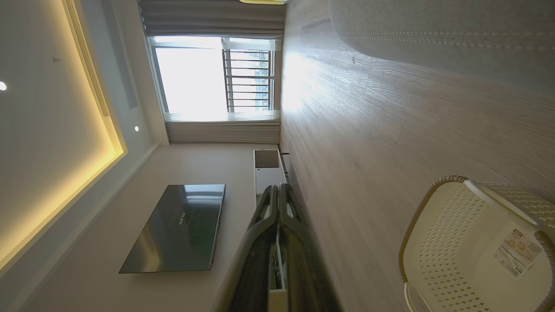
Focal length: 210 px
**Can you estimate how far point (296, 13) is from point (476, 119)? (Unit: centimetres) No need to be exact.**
approximately 218 centimetres

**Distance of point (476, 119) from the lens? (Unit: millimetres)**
approximately 457 millimetres

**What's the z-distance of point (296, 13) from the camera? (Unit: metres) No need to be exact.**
approximately 2.14 metres

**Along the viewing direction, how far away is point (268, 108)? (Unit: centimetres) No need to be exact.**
approximately 364 centimetres

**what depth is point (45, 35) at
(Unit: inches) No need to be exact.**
approximately 72 inches

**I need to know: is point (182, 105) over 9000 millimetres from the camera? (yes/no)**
no

